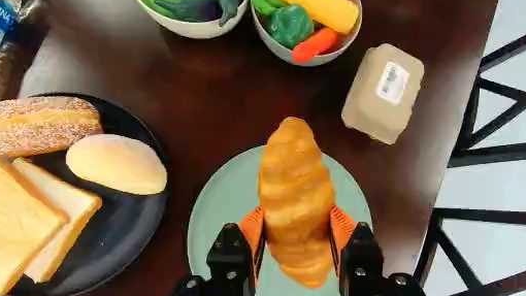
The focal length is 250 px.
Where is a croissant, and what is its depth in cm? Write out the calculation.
Location: (295, 189)
Edge pixels: (260, 202), (333, 202)
Apparent size = 333 − 260 = 73 px
Real size ≈ 5.2 cm
Depth = focal length × real size ÷ apparent size = 250 × 5.2 ÷ 73 = 17.8 cm
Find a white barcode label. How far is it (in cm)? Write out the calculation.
Location: (392, 84)
Edge pixels: (381, 78), (405, 87)
Apparent size = √((405 − 381)² + (87 − 78)²) = 26 px
Real size ≈ 3.9 cm
Depth = focal length × real size ÷ apparent size = 250 × 3.9 ÷ 26 = 37.5 cm
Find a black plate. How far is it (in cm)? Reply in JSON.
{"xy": [117, 233], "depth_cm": 31.8}
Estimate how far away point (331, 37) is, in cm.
36.9
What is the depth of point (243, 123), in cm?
37.8
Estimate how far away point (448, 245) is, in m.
0.624
